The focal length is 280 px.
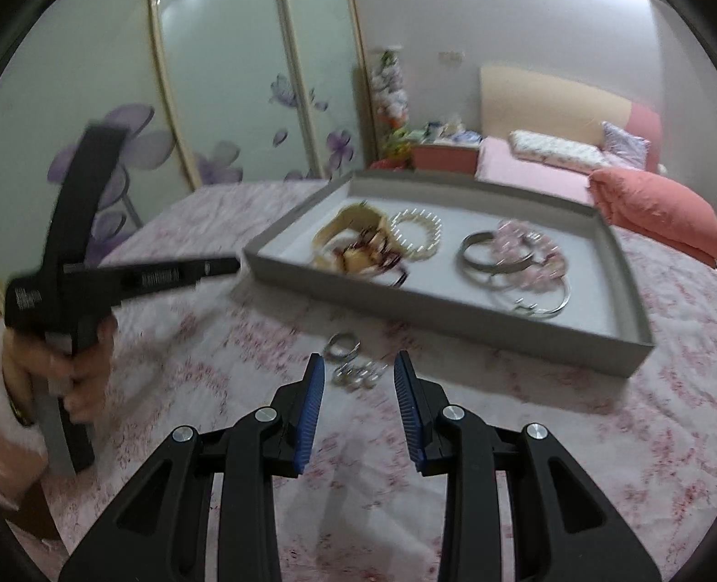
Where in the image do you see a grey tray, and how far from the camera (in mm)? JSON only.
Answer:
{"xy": [451, 319], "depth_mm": 164}

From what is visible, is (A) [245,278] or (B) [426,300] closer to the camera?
(B) [426,300]

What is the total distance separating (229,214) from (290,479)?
1.293ft

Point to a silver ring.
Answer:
(342, 347)

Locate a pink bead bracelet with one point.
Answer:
(548, 260)

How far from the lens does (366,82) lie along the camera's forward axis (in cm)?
175.1

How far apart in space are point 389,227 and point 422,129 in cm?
199.8

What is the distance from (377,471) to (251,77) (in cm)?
145.3

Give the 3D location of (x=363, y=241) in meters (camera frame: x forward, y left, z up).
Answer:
(0.230, -0.004, 0.041)

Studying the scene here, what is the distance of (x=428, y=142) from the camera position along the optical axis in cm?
166.6

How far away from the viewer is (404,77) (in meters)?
1.66

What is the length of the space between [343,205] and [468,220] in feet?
0.51

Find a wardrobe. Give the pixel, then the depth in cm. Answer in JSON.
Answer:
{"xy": [223, 85], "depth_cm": 84.8}

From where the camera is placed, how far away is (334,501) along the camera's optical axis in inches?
4.32

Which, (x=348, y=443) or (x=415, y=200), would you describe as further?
(x=415, y=200)

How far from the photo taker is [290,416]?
0.243ft

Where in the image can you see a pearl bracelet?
(417, 231)

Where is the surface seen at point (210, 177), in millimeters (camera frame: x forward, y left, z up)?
(961, 601, 458)

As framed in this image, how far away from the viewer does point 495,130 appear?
1583 mm

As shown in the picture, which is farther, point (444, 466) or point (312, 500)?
point (312, 500)

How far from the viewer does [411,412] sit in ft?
0.26

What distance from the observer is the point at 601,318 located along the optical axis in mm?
158
